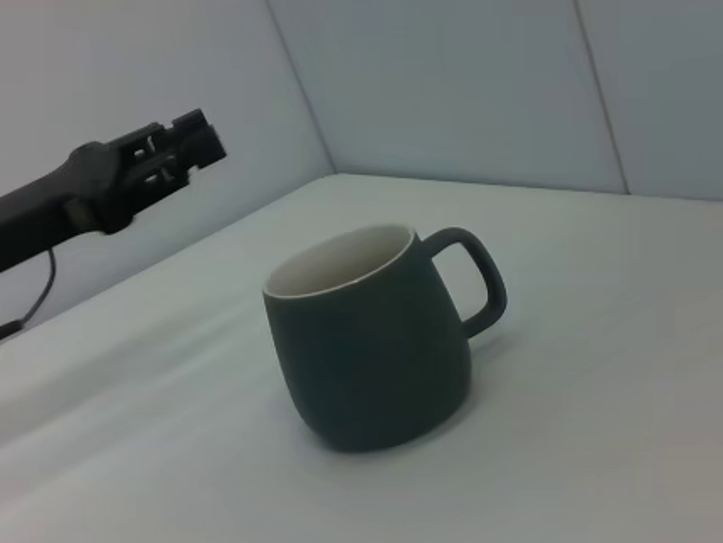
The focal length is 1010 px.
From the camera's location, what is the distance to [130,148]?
0.618 m

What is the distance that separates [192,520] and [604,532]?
20.8cm

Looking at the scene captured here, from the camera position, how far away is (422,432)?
1.636 ft

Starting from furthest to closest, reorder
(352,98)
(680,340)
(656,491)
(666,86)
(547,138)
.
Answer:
(352,98), (547,138), (666,86), (680,340), (656,491)

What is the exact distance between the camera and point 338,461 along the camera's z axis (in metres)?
0.503

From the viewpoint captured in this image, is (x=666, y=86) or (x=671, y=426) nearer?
(x=671, y=426)

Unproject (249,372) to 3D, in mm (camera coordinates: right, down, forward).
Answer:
(-70, 63, 636)

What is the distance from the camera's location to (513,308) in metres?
0.591

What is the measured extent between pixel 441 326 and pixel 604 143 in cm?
23.5

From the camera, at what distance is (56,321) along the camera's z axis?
0.860 metres

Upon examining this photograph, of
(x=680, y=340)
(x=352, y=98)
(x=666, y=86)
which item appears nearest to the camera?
(x=680, y=340)

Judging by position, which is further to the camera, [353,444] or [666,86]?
[666,86]

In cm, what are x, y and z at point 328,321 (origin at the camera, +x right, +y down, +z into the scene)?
(-1.5, 2.4, 47.8)

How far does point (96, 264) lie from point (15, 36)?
0.199m

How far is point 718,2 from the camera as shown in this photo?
1.781 feet

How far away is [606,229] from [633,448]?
0.241 meters

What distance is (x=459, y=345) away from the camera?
1.689 feet

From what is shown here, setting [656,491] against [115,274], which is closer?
[656,491]

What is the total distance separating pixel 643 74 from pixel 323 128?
40.2cm

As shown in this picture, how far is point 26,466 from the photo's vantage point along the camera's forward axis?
624 mm

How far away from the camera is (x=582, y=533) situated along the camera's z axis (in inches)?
15.53

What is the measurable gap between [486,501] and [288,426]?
153 mm

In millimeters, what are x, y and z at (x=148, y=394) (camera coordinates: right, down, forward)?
(-137, 79, 659)
